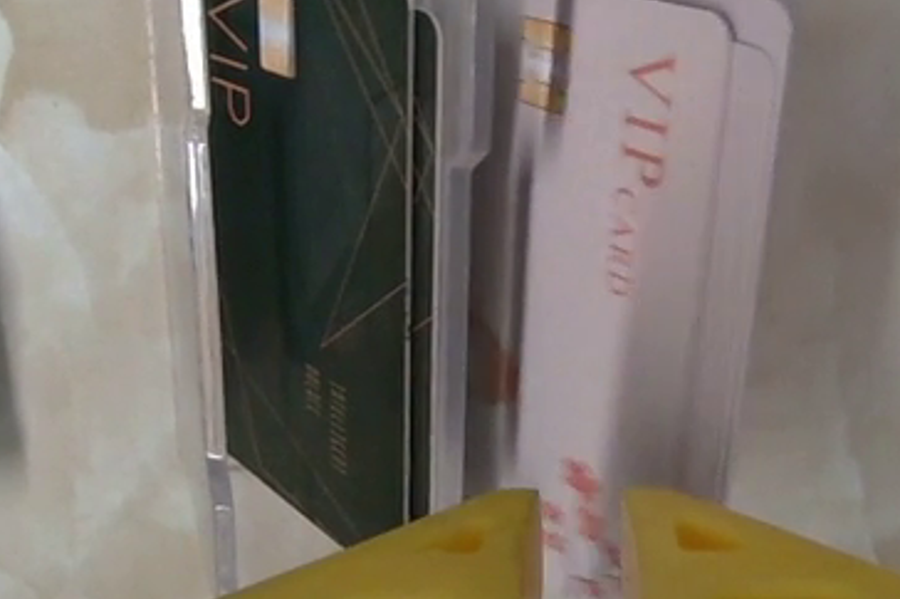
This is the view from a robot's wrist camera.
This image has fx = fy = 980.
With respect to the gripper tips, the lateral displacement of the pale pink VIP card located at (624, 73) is 0.4 centimeters to the right.
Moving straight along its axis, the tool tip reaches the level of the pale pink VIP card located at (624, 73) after 3.2 centimeters.
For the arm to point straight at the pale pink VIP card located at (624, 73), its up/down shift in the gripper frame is 3.6 centimeters up.
